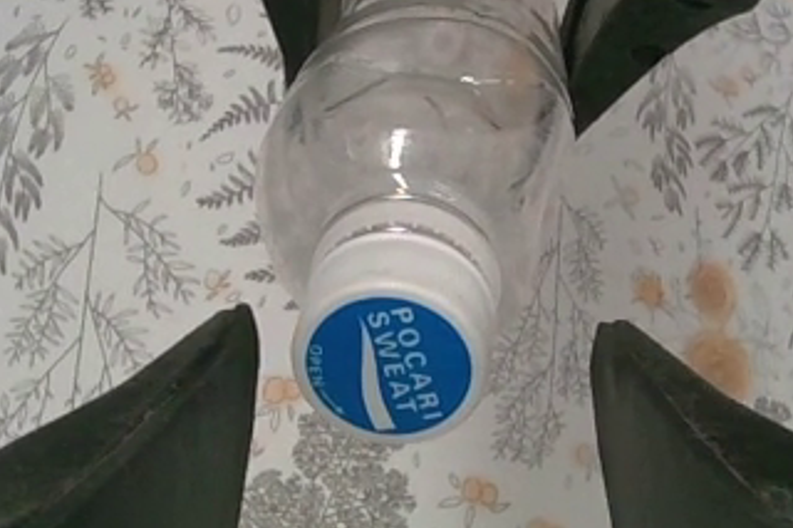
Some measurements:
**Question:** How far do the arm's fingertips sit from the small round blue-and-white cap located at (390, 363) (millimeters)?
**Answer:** 9 millimeters

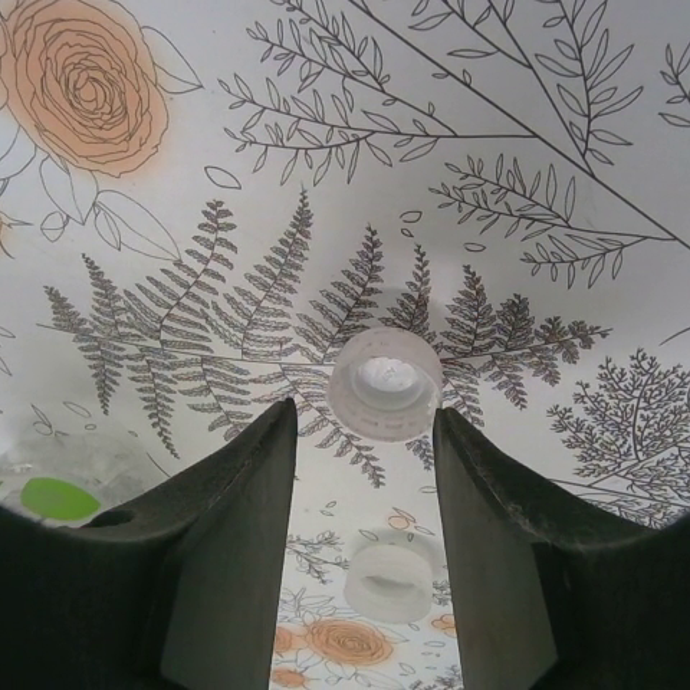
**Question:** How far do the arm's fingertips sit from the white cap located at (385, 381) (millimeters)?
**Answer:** 11 millimeters

